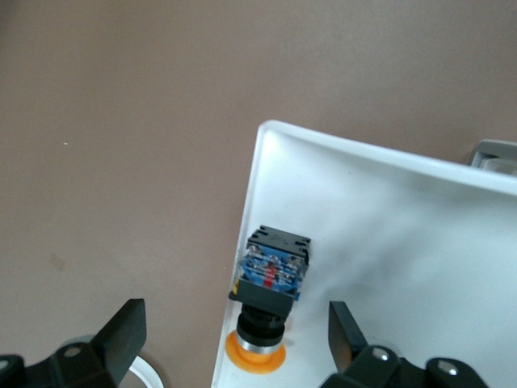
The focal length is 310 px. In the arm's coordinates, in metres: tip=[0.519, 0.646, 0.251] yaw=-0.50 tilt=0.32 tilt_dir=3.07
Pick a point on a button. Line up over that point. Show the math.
Button: at (268, 303)
Spot straight below the gripper: (247, 295)
Offset right in the image: about 0.012 m
Offset up in the image: about -0.003 m
Image right, in the arm's axes = (cos(yaw), sin(yaw)) = (cos(-0.50), sin(-0.50)) = (0.878, -0.479)
Image up, in the arm's axes = (-sin(yaw), cos(yaw)) = (0.479, 0.878)
Move = offset right * image right + offset up * image up = 0.012 * (0.878, -0.479) + (-0.003) * (0.479, 0.878) = (0.009, -0.008) m
Goal = tip + move = (0.519, 0.646) + (0.009, -0.008) = (0.528, 0.638) m
Length of the move = sqrt(0.009^2 + (-0.008)^2) = 0.012 m
Lined up already (within 0.02 m)? 0.012 < 0.02, so yes
